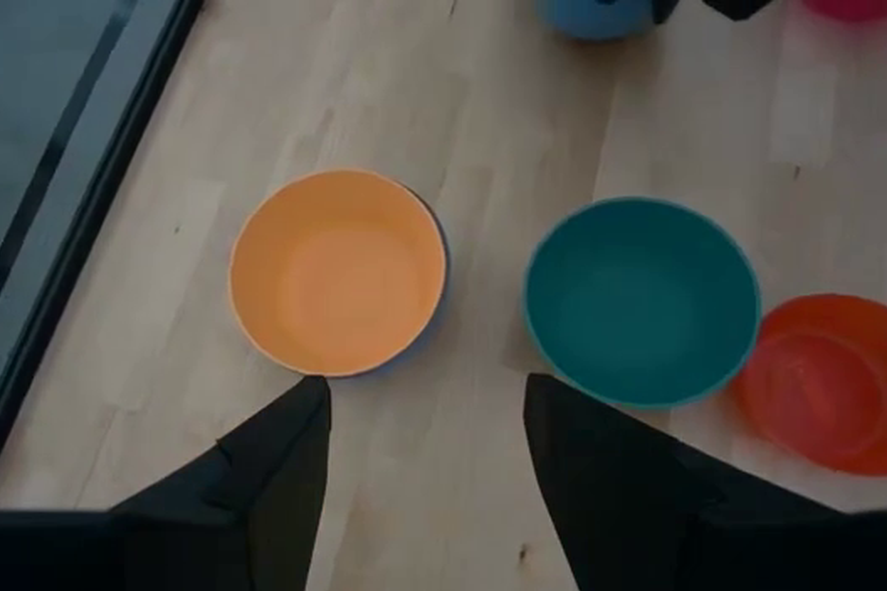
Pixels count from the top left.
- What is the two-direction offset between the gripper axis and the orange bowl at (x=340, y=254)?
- In the gripper frame, pointing the fingers straight at the orange bowl at (x=340, y=254) calls for a shift of 47 millimetres to the left and 56 millimetres down.
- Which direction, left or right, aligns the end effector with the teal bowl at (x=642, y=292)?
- The lateral correction needed for the teal bowl at (x=642, y=292) is to the right.
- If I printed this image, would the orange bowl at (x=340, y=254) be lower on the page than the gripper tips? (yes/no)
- No.
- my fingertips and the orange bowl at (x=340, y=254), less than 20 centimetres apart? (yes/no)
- no
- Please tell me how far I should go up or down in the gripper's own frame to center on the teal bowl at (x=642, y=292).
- The up/down move of the end effector in its own frame that lines it up with the teal bowl at (x=642, y=292) is 75 millimetres down.
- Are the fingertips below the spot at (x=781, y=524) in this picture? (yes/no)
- No.
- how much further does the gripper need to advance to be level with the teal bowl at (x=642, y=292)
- Along the gripper's pointing direction, the teal bowl at (x=642, y=292) lies ahead of the fingertips by 297 millimetres.
